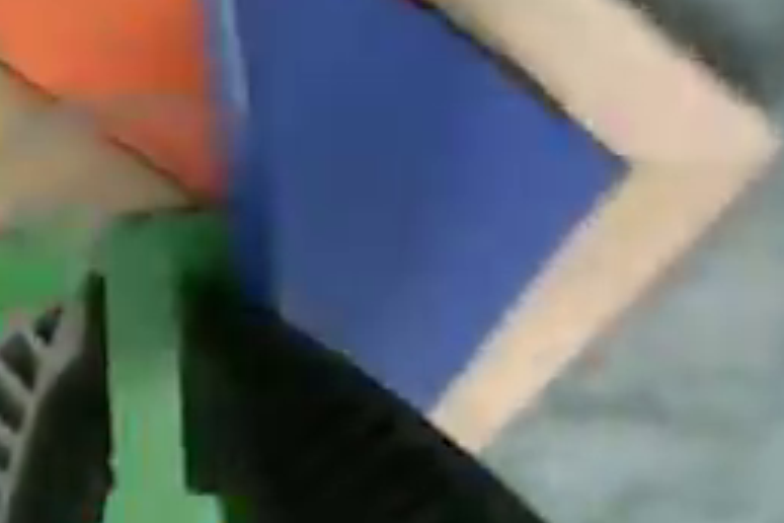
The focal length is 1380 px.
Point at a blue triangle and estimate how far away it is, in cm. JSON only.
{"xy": [411, 183], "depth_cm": 11.6}
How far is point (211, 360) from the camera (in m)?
0.114
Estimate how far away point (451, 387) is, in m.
0.126
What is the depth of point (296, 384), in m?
0.109
